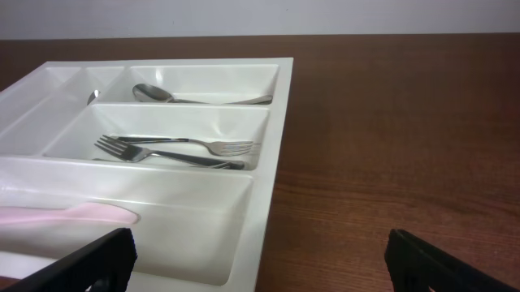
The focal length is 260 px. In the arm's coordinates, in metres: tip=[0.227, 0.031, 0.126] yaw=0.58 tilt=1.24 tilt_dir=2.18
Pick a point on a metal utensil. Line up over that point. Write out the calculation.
Metal utensil: pixel (131, 153)
Going straight down, the gripper lands: below the image
Error right in the image ≈ -0.175 m
Error up in the image ≈ 0.189 m
Image right, in the arm's axes = (cos(yaw), sin(yaw)) = (cos(0.58), sin(0.58)) = (0.836, 0.548)
Image up, in the arm's axes = (-sin(yaw), cos(yaw)) = (-0.548, 0.836)
Move = error right · image right + error up · image up = -0.175 · (0.836, 0.548) + 0.189 · (-0.548, 0.836) = (-0.250, 0.062) m
Goal = tip + move = (0.227, 0.031) + (-0.250, 0.062) = (-0.023, 0.093) m
Distance to move = √((-0.250)² + 0.062²) = 0.258 m
Already lined up (within 0.02 m)? 0.258 ≥ 0.02, so no
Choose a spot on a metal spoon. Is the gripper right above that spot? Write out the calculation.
Metal spoon: pixel (149, 93)
Going straight down, the gripper lands: below the image
Error right in the image ≈ -0.180 m
Error up in the image ≈ 0.301 m
Image right, in the arm's axes = (cos(yaw), sin(yaw)) = (cos(0.58), sin(0.58)) = (0.836, 0.548)
Image up, in the arm's axes = (-sin(yaw), cos(yaw)) = (-0.548, 0.836)
Move = error right · image right + error up · image up = -0.180 · (0.836, 0.548) + 0.301 · (-0.548, 0.836) = (-0.315, 0.153) m
Goal = tip + move = (0.227, 0.031) + (-0.315, 0.153) = (-0.088, 0.184) m
Distance to move = √((-0.315)² + 0.153²) = 0.350 m
Lined up (within 0.02 m)? 0.350 ≥ 0.02, so no
